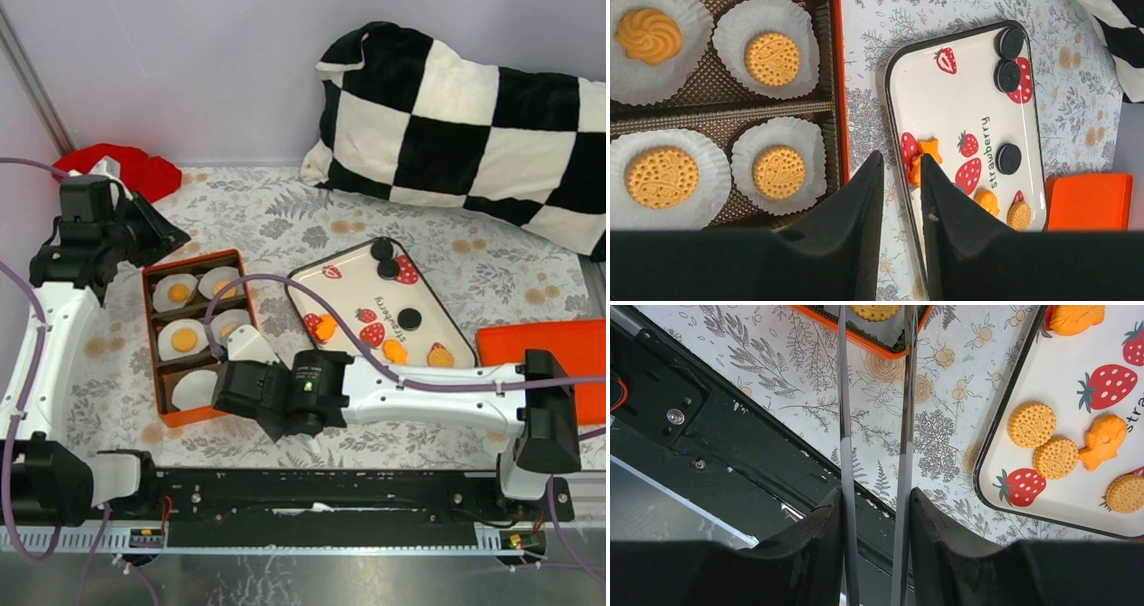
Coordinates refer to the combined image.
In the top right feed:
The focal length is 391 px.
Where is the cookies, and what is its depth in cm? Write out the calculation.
Location: (773, 59)
Opposite edges: (745, 59), (800, 59)
Span in the image = 800 - 745 = 55 px
True span ≈ 4.7 cm
Distance = focal length · true span / span in the image = 391 · 4.7 / 55 = 33.4 cm
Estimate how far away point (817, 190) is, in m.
0.375
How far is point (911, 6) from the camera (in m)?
0.456
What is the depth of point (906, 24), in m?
0.454
